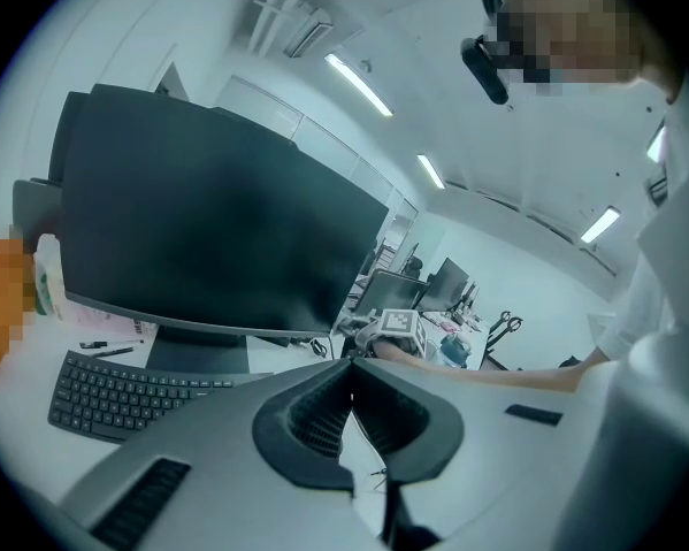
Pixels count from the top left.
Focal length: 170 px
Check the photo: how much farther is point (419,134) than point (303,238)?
2641 mm
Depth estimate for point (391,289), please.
861 mm
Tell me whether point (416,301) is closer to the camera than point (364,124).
yes
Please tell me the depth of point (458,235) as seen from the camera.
3928 mm
